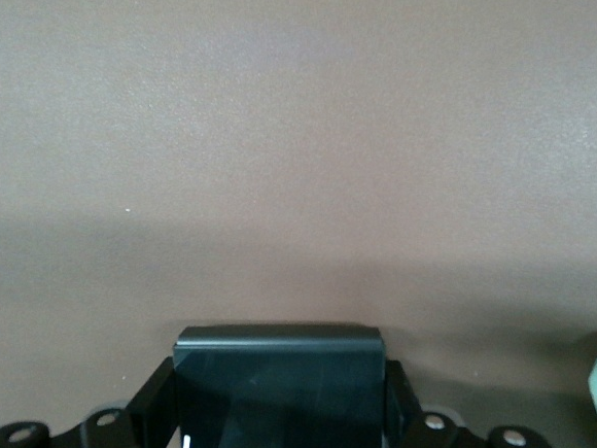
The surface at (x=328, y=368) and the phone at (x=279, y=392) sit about 0.8 in from each other.
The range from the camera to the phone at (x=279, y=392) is 5.4 in.
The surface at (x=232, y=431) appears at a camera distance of 5.4 in.
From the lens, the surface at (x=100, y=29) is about 6.2 in away.
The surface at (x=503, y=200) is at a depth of 5.6 in.
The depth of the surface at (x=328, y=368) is 5.3 in.
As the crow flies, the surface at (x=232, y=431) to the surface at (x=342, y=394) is 1.6 in.
